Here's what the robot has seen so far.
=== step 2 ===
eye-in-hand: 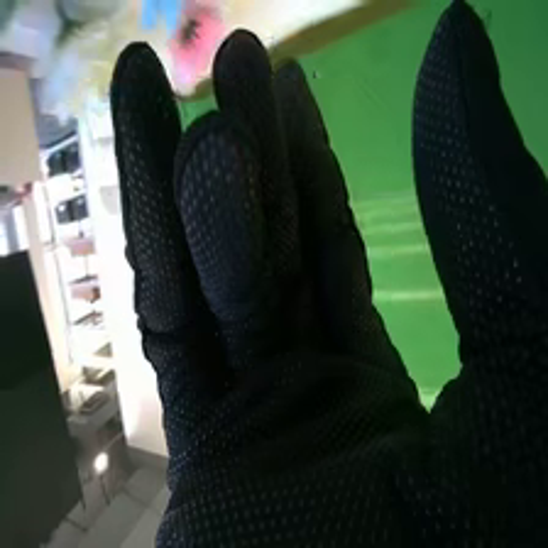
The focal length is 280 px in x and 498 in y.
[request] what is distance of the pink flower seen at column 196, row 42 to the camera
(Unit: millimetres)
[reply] 208 mm.
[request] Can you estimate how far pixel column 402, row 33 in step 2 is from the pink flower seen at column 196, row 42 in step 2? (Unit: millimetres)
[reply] roughly 486 mm
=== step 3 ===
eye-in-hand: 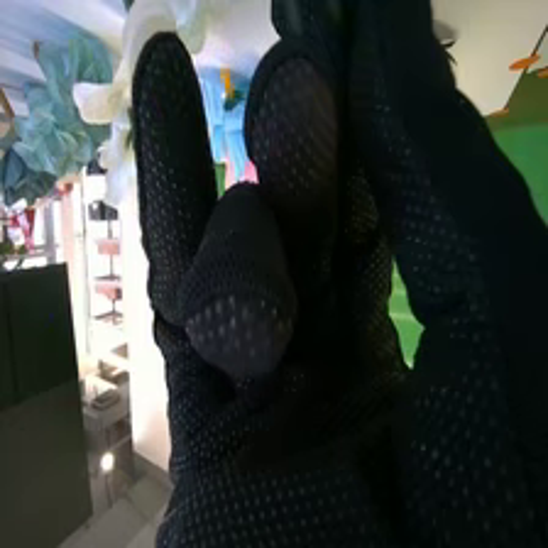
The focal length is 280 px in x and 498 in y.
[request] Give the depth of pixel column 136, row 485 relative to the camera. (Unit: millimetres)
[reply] Looks like 3530 mm.
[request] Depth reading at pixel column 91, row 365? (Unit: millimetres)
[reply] Around 5097 mm.
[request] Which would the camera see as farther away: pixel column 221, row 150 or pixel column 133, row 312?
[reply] I think pixel column 133, row 312.
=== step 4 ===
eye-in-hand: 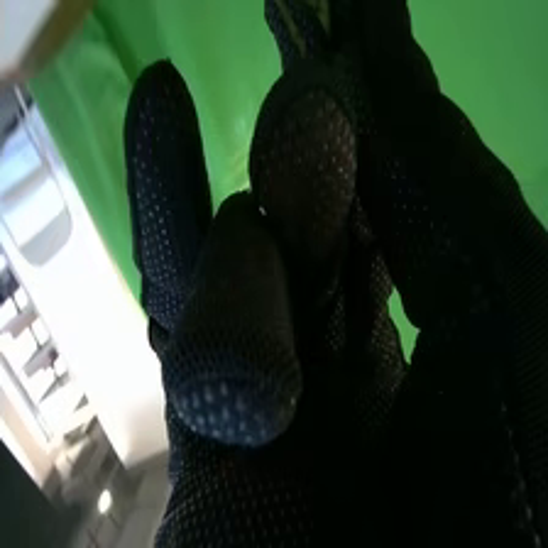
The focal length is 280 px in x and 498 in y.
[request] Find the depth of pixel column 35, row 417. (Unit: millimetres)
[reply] Close to 4455 mm.
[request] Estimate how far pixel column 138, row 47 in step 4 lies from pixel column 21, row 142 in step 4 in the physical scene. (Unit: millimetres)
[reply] My estimate is 2633 mm.
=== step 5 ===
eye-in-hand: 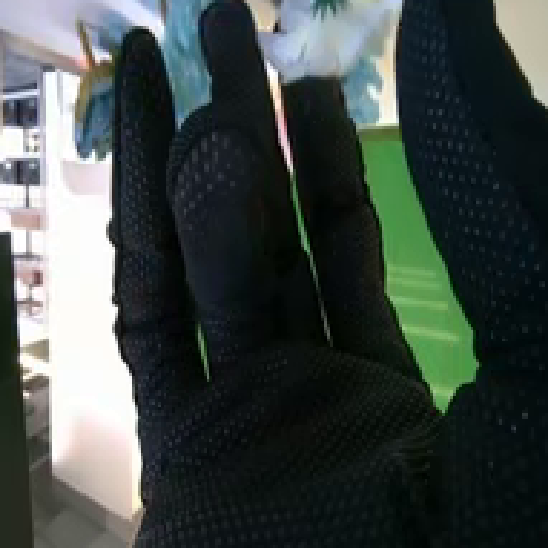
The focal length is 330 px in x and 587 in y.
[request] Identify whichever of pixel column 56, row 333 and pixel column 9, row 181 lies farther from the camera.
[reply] Pixel column 9, row 181, by depth.
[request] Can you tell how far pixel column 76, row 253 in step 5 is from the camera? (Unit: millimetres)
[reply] I'd say 3148 mm.
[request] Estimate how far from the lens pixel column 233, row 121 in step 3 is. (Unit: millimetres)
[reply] Around 148 mm.
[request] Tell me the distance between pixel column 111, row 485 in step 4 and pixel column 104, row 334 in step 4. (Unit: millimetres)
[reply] Estimated: 1608 mm.
